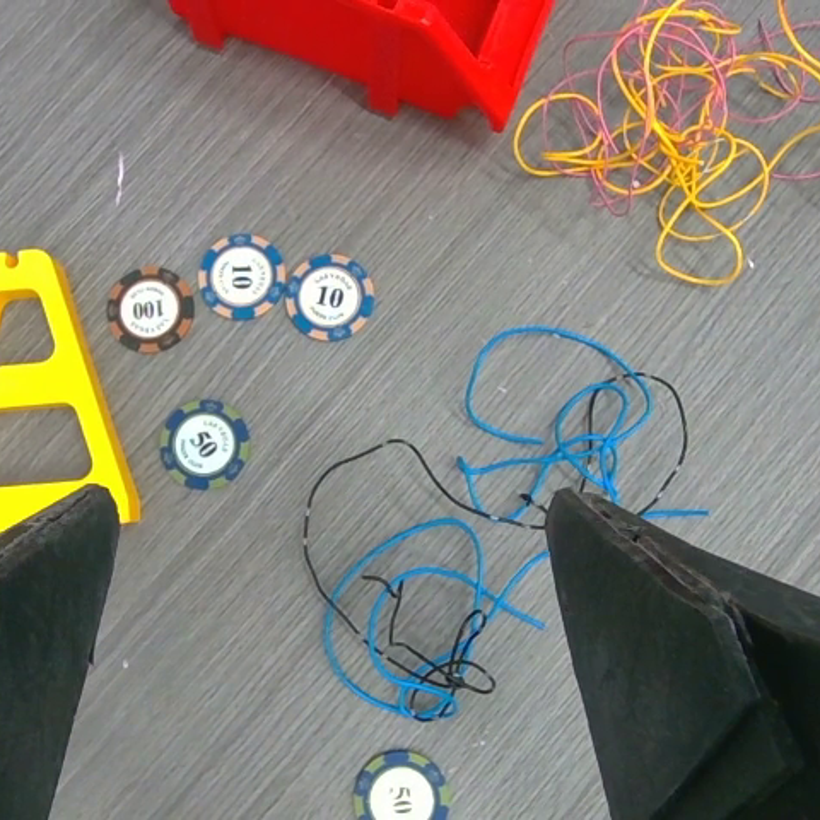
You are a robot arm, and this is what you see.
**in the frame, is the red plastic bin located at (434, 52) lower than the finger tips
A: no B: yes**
A

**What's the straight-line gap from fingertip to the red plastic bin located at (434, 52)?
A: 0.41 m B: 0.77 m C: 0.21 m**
C

